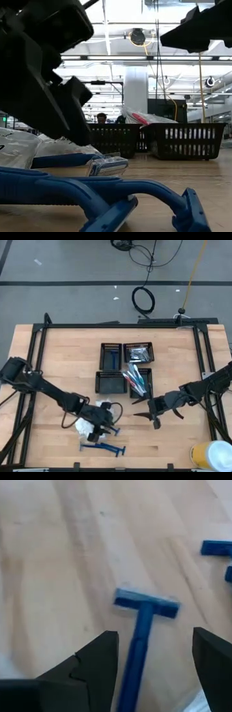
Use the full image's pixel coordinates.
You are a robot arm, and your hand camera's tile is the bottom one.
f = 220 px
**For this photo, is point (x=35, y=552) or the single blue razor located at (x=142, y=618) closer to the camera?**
The single blue razor located at (x=142, y=618)

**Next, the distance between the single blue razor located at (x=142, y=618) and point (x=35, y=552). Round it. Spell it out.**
Nine centimetres

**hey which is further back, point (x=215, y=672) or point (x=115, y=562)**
Point (x=115, y=562)

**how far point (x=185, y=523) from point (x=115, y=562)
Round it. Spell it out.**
Seven centimetres

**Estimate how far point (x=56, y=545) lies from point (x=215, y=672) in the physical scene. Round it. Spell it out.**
Thirteen centimetres

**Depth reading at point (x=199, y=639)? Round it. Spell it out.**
Nine centimetres

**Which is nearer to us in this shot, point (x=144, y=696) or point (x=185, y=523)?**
Point (x=144, y=696)

